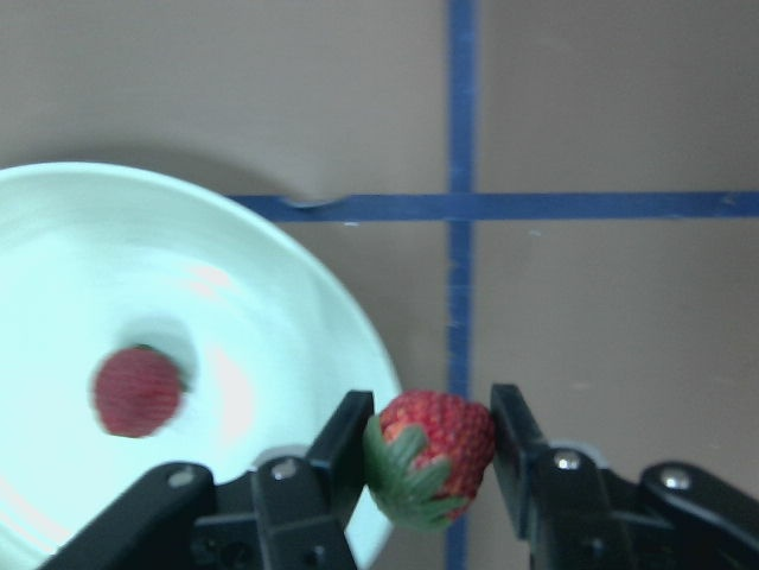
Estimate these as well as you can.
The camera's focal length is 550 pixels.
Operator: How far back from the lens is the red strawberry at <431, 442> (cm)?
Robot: 12.8
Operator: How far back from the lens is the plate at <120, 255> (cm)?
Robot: 19.3
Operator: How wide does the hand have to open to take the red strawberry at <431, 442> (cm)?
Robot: 3.1
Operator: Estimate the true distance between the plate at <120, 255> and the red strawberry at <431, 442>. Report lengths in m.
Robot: 0.131
